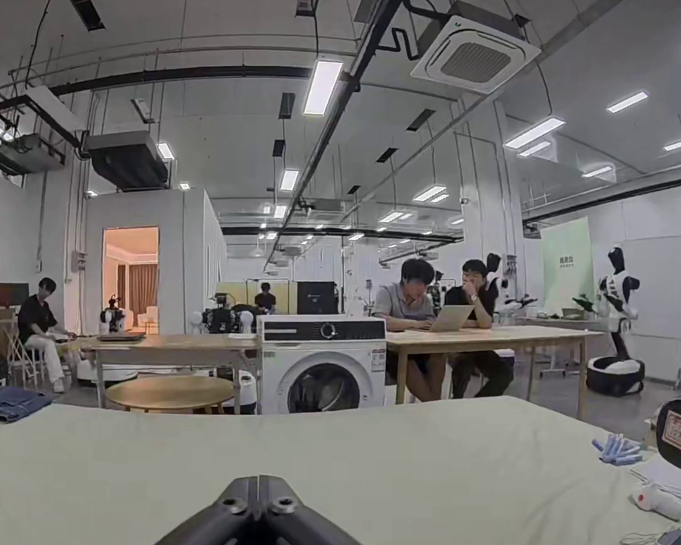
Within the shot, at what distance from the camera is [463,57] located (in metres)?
3.101

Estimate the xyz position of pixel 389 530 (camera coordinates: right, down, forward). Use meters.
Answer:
(0.099, 0.393, 0.458)

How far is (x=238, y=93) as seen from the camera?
6721 millimetres

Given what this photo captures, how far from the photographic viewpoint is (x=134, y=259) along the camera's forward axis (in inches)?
238.45

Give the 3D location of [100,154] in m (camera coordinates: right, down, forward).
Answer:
(-3.599, -2.006, 4.505)

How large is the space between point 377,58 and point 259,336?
20.285 feet

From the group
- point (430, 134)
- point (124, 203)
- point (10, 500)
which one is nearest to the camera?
point (10, 500)

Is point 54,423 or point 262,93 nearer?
point 54,423

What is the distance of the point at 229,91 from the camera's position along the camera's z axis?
260.08 inches

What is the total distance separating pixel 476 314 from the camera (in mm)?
2536

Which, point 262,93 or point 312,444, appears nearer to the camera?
point 312,444

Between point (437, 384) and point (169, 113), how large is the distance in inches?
305.68

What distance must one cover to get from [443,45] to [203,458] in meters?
3.725

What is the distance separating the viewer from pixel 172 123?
24.247 ft

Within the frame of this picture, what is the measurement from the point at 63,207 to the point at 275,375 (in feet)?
19.052

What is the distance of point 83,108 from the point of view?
477.8cm

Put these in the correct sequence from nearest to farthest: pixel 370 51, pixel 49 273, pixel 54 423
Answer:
pixel 54 423 → pixel 370 51 → pixel 49 273

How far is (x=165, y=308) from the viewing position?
19.322 ft

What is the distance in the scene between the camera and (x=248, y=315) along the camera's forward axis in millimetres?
2916

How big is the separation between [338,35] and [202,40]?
2.224 m

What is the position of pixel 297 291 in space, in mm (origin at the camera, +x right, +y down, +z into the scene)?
(-1033, 463, 8553)

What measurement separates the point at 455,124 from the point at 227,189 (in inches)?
234.96
